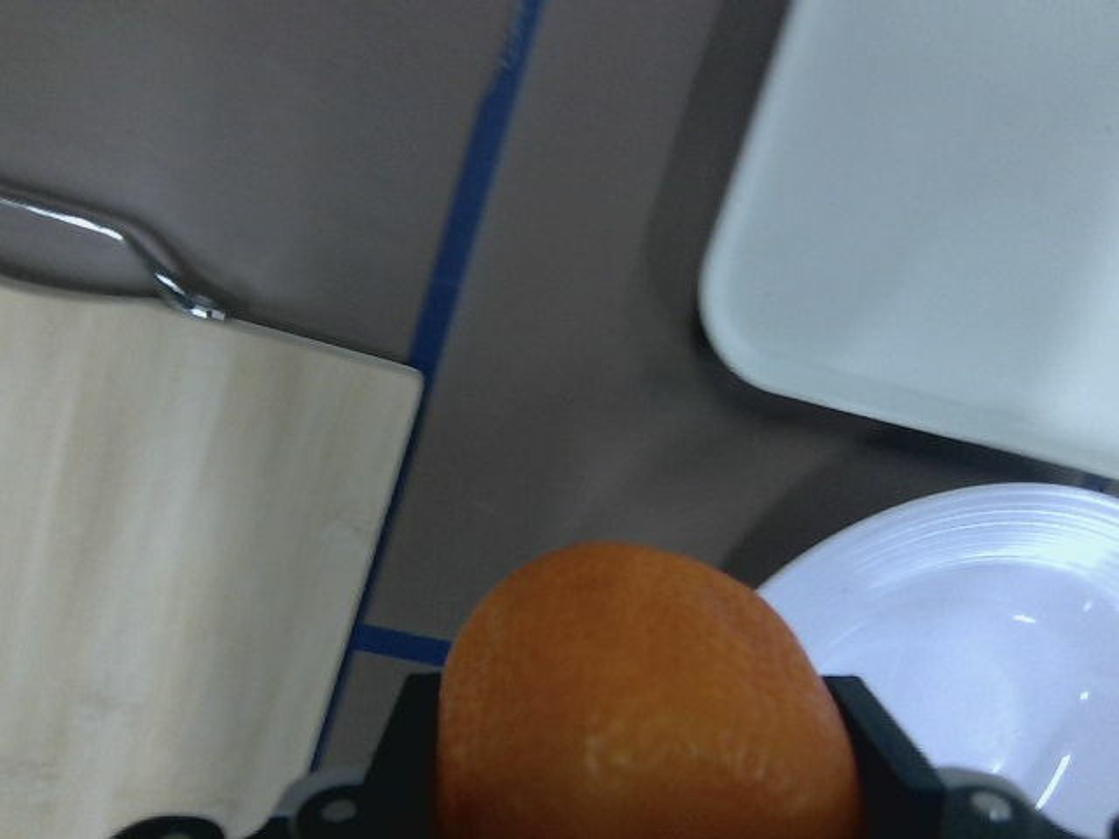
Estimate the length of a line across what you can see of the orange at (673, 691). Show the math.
Physical size ≈ 5.9 cm
Edges: (441, 691), (826, 691)
Size in the image = 826 − 441 = 385 px
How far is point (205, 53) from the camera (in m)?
0.220
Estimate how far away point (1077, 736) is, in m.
0.282
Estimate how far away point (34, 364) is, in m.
0.222
